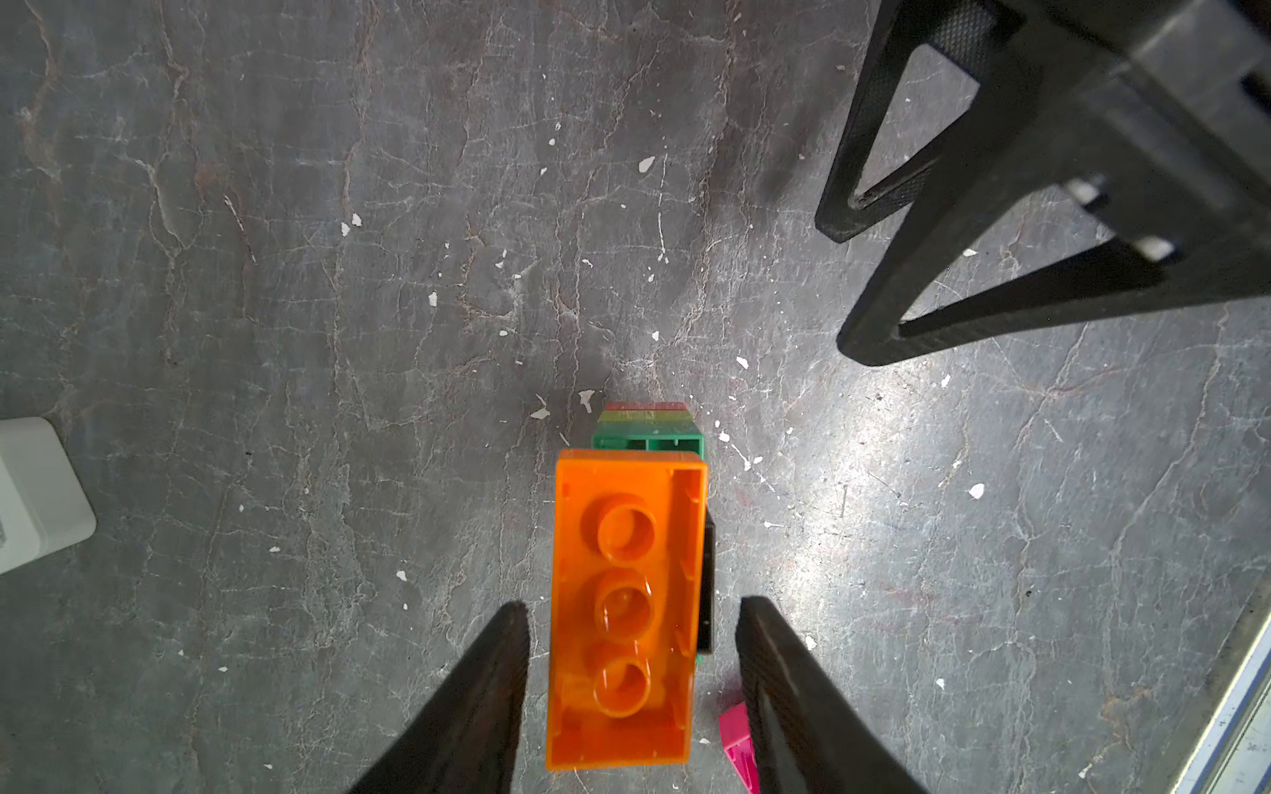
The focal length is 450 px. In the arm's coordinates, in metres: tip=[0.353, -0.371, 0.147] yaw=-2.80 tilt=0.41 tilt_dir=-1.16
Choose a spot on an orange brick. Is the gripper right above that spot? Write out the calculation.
Orange brick: at (622, 605)
Going straight down, the gripper lands at: (634, 631)
Gap right in the picture ≈ -0.002 m
Gap up in the picture ≈ 0.008 m
Picture right, in the arm's axes = (cos(yaw), sin(yaw)) = (cos(-2.80), sin(-2.80)) = (-0.942, -0.335)
Picture up, in the arm's axes = (-sin(yaw), cos(yaw)) = (0.335, -0.942)
Move = gap right × picture right + gap up × picture up = -0.002 × (-0.942, -0.335) + 0.008 × (0.335, -0.942) = (0.005, -0.007) m
Target = tip + move = (0.353, -0.371) + (0.005, -0.007) = (0.358, -0.378) m
Length of the move = √(0.005² + (-0.007)²) = 0.009 m
Lined up (within 0.02 m)? 0.009 < 0.02, so yes
